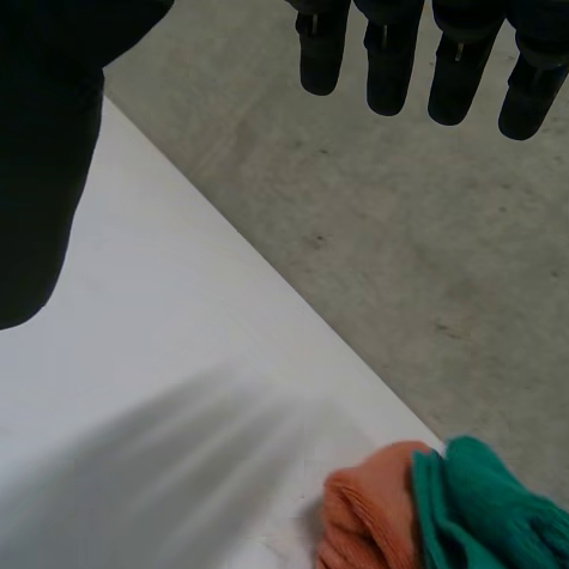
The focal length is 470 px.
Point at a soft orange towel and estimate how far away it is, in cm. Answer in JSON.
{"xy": [371, 538], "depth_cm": 25.8}
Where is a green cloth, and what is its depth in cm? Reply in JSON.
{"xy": [484, 526], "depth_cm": 21.4}
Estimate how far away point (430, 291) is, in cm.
60.7
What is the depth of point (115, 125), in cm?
66.3
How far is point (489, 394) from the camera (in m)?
0.59
